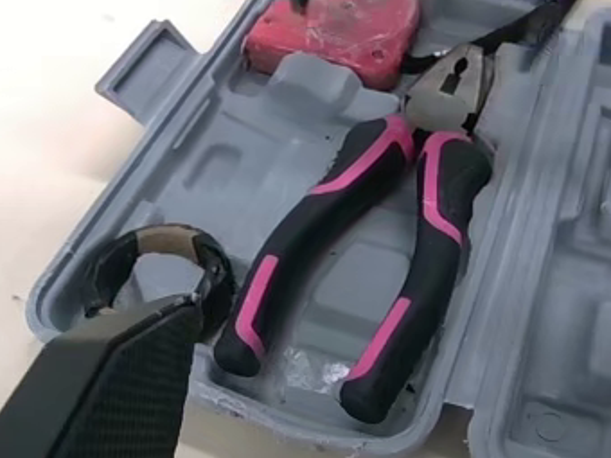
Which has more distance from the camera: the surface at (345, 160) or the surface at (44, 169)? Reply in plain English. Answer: The surface at (44, 169), it's more distant.
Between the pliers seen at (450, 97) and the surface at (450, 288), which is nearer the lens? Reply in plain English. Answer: Pretty sure it's the surface at (450, 288).
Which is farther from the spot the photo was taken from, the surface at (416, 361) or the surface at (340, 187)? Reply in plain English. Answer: The surface at (340, 187).
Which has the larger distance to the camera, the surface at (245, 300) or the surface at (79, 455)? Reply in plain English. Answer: That's the surface at (245, 300).
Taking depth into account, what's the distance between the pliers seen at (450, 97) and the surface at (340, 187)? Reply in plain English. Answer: I get 5.2 centimeters.
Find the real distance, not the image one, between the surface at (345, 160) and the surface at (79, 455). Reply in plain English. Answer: About 17.1 centimeters apart.
